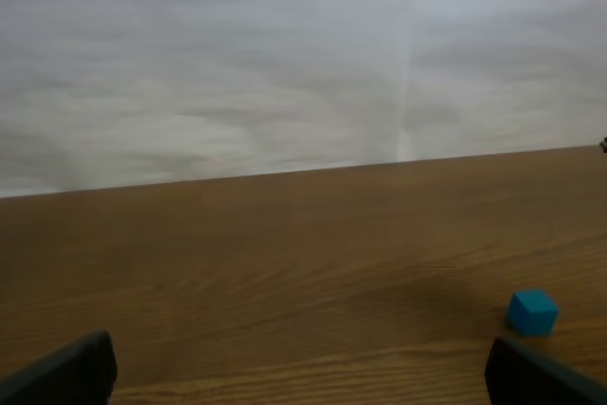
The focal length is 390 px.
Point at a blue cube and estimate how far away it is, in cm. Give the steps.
Location: (534, 310)
Opposite edges: (533, 290), (533, 335)
Size in pixels = 335 - 290 = 45 px
Physical size ~ 3.6 cm
Distance = focal length * physical size / size in pixels = 390 * 3.6 / 45 = 31.2 cm
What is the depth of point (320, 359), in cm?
30.9
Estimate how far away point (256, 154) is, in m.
0.626
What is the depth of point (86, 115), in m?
0.555
